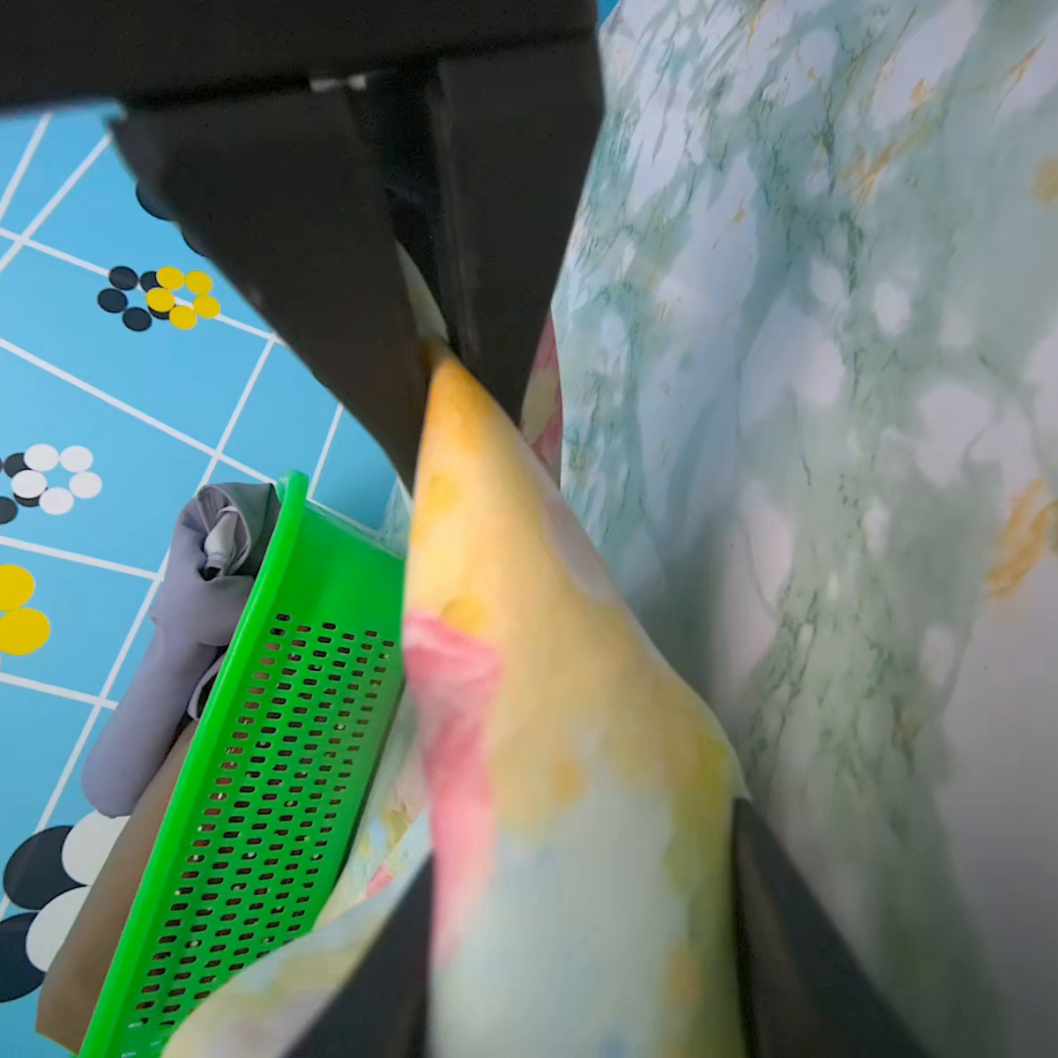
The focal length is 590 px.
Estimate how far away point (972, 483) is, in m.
0.115
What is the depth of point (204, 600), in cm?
36.7
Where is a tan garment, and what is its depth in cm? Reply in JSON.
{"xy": [75, 979], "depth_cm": 35.0}
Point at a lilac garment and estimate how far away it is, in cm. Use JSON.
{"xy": [222, 534], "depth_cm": 38.5}
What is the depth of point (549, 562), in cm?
7.7
